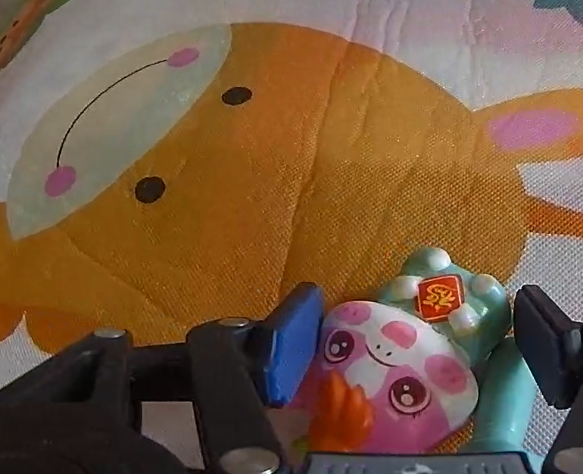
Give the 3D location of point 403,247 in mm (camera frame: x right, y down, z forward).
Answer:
(39, 4, 192)

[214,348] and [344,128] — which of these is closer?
[214,348]

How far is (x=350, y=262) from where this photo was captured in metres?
0.195

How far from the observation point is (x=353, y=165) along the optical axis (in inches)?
8.58

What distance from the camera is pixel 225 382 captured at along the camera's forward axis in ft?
0.265

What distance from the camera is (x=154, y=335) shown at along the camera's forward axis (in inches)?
7.82

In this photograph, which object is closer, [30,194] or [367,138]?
[367,138]

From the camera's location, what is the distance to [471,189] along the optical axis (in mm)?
199

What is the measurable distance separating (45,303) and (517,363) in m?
0.180

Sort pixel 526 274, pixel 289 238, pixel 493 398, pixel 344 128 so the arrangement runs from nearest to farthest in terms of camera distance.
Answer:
pixel 493 398 → pixel 526 274 → pixel 289 238 → pixel 344 128

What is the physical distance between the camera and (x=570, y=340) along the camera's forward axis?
3.62 inches

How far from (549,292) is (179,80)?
0.199 meters

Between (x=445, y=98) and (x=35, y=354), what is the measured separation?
0.201 m

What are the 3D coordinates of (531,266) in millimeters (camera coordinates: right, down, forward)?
(80, 11, 177)

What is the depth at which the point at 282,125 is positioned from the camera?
0.786 ft

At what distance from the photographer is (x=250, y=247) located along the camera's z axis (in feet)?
0.686

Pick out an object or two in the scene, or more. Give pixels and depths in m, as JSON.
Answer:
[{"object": "teal toy", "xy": [503, 397], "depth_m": 0.132}]

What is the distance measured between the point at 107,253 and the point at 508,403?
0.530ft
